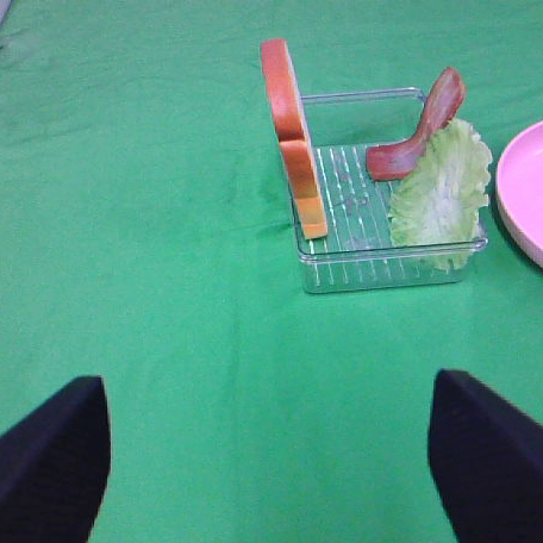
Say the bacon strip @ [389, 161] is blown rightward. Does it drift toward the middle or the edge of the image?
the edge
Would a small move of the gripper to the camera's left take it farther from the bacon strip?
yes
